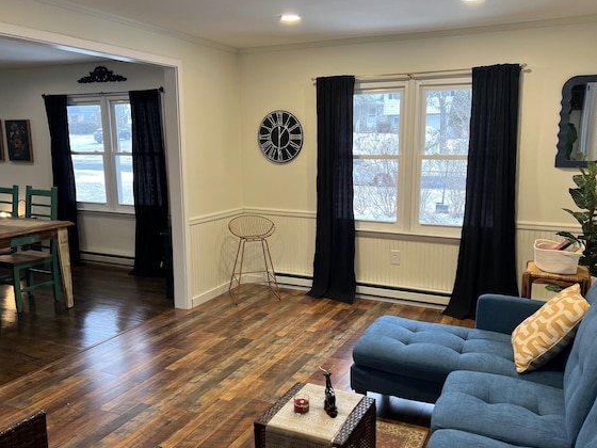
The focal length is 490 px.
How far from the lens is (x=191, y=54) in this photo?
455cm

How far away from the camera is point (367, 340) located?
2.81m

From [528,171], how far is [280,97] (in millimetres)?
2466

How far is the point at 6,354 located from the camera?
371 cm

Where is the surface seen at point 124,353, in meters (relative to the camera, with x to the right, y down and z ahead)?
(-1.31, 0.97, 3.73)

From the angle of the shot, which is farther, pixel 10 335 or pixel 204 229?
pixel 204 229

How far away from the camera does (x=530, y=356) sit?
240 centimetres

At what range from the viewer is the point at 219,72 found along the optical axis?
4.95m

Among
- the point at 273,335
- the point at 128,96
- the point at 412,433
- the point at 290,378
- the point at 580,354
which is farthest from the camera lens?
the point at 128,96

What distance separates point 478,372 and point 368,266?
8.52 feet

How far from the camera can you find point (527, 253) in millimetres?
4247

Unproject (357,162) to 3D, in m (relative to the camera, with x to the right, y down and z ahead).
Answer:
(0.58, -0.60, 4.87)

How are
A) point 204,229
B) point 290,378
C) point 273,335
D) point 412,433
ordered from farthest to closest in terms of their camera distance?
point 204,229 → point 273,335 → point 290,378 → point 412,433

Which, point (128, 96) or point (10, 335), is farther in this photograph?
point (128, 96)

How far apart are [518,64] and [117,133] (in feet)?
14.7

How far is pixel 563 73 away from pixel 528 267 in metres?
1.67

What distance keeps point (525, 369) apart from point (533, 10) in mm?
2649

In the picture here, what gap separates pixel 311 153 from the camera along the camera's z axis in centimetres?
503

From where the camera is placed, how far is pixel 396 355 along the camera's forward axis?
2.66 meters

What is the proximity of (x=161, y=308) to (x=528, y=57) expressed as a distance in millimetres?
3928

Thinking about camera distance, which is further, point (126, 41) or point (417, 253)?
point (417, 253)

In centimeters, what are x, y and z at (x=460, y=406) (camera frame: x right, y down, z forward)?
(67, 76, 205)

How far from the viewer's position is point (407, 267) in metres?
4.78
